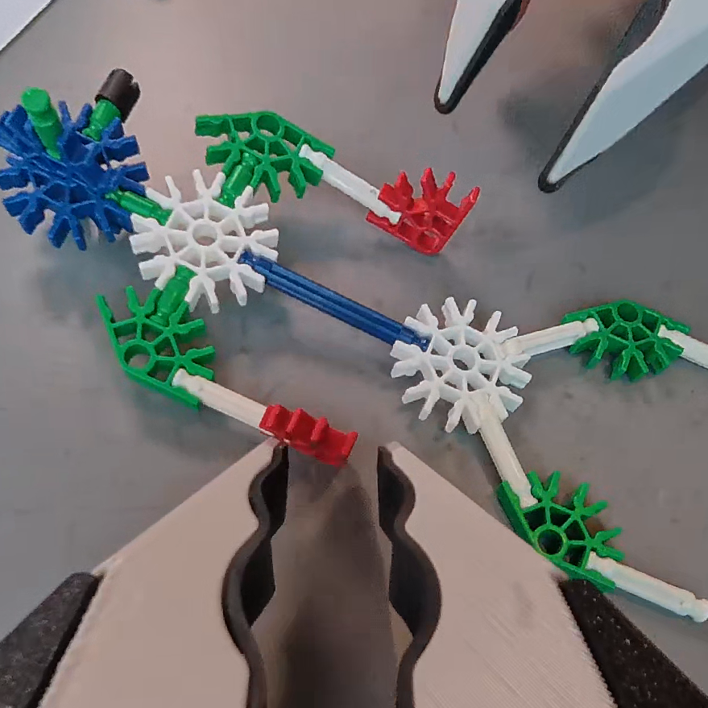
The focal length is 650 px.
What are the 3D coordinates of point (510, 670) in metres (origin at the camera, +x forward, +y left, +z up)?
(0.074, -0.020, -0.040)

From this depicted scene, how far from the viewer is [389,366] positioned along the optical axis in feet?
0.616

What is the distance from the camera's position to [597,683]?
0.072 meters

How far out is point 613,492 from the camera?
0.174 meters

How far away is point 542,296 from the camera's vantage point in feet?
0.681

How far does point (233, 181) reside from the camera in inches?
7.50

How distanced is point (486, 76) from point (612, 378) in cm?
12.0

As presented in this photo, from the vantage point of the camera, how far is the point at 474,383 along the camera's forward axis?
179 millimetres

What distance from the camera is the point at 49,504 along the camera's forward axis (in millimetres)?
155

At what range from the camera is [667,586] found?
0.506 feet

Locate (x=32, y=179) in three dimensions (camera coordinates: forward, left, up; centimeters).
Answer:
(18.1, 8.2, 4.1)

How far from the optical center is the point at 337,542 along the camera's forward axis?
0.519 feet

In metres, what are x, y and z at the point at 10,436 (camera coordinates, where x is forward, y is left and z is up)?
(0.164, 0.088, -0.023)

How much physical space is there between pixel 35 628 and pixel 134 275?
13.0cm
